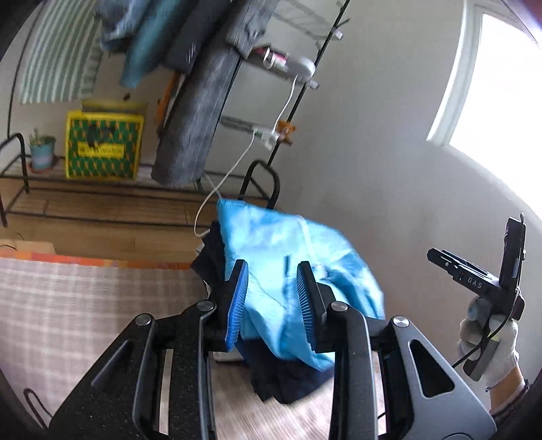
**Question:** From the camera's point of view, is pixel <117, 300> more than 60 centimetres away?
**Answer:** no

**Question:** Distance from pixel <313, 53> to pixel <232, 81>? A rough figure will do. Spell it out.
**Answer:** seventy-one centimetres

**Question:** Is pixel <272, 300> less than 10 centimetres from the camera?
**Answer:** no

